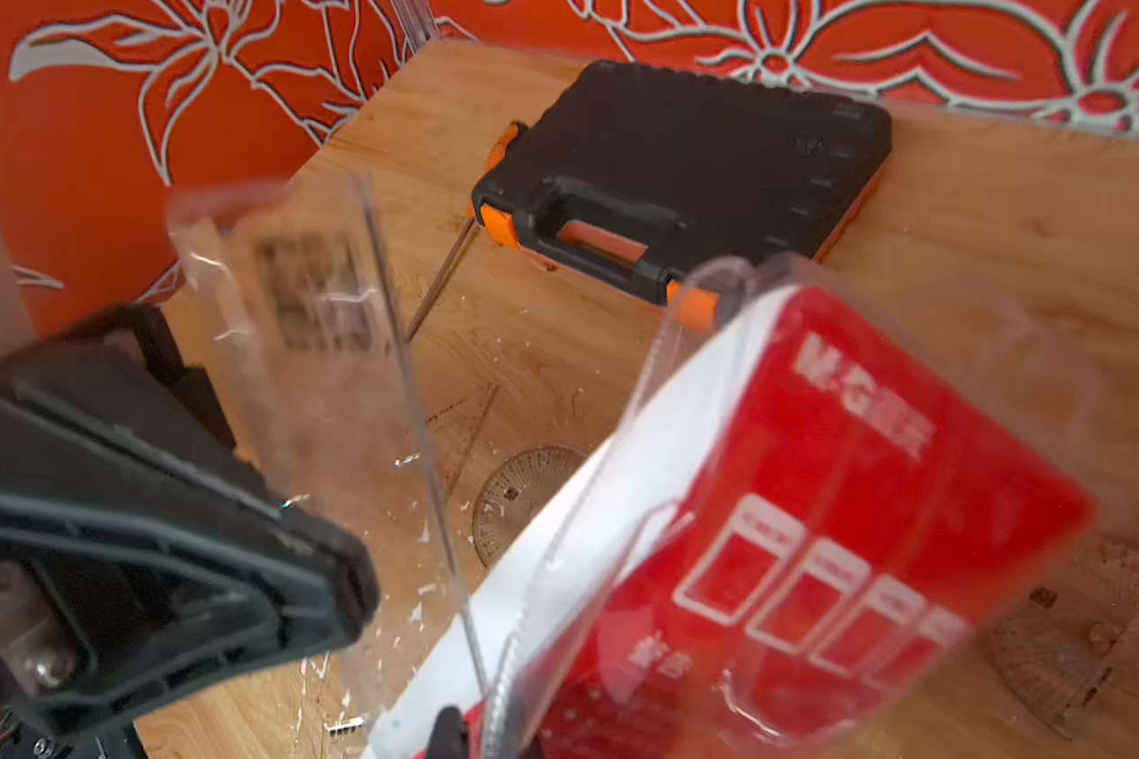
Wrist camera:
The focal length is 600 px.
To fit around the black case near column 707, row 165, the fingers should spread 26.9 cm.
By my estimate, the black case near column 707, row 165 is 43.6 cm from the camera.
